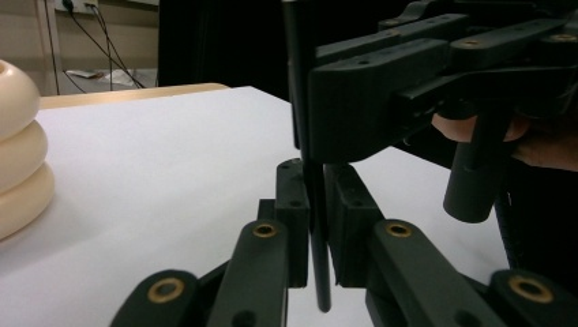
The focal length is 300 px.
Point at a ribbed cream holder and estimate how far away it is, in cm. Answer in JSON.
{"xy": [26, 177], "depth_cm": 18.6}
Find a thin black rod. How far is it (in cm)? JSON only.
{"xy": [306, 55], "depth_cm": 6.8}
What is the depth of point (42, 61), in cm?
137.3
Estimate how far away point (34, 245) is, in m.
0.190
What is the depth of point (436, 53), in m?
0.077
